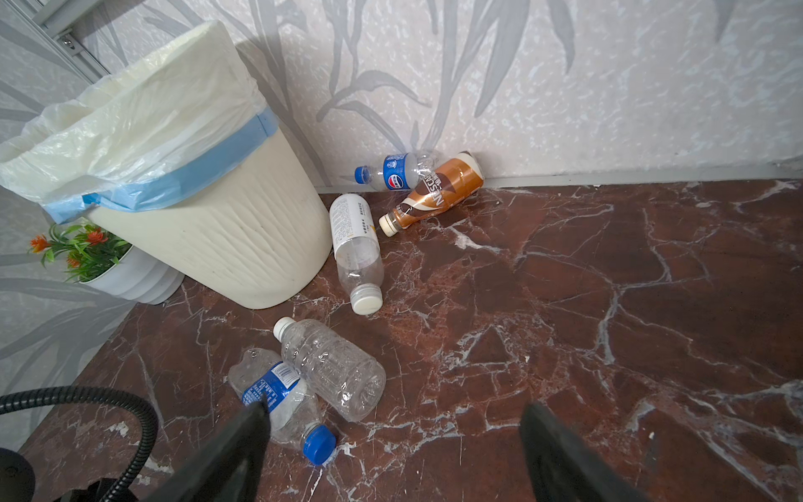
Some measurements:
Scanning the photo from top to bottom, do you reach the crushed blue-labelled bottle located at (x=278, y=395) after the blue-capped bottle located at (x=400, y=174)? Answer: yes
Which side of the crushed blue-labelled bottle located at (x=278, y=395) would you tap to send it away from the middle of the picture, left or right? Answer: right
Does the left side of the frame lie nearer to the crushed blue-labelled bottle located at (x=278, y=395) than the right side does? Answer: yes
